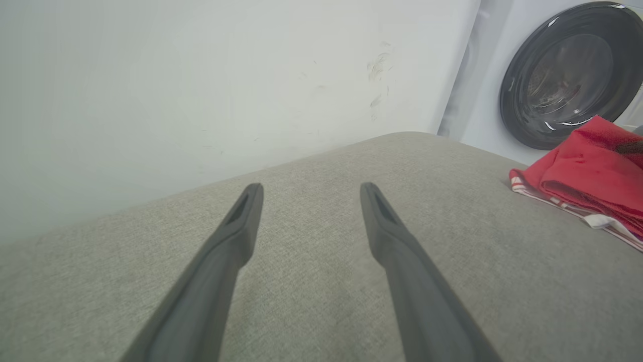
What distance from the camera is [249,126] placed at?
468 mm

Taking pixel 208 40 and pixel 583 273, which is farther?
pixel 208 40

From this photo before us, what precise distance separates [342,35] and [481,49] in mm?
627

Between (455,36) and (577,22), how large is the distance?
1.206 feet

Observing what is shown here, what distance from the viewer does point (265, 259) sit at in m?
0.181

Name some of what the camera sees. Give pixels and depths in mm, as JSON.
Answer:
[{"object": "white washing machine", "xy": [562, 75], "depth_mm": 812}, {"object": "pale wall", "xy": [201, 101], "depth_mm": 393}]

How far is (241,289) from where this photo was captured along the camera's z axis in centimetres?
15.8

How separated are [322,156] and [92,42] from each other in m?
0.320

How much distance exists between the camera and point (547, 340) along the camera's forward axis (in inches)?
5.50

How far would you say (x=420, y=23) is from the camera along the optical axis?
679 mm

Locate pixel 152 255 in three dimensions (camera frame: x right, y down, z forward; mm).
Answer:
(-124, 63, 179)

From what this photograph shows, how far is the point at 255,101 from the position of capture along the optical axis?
45.5 centimetres

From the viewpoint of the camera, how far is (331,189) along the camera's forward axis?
0.909ft

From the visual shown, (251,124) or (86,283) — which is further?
(251,124)

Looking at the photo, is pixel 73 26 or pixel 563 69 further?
pixel 563 69

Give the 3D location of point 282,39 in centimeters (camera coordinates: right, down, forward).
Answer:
(-6.7, -23.6, 44.3)

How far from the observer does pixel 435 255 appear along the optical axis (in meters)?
0.195

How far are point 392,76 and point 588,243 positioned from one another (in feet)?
1.894
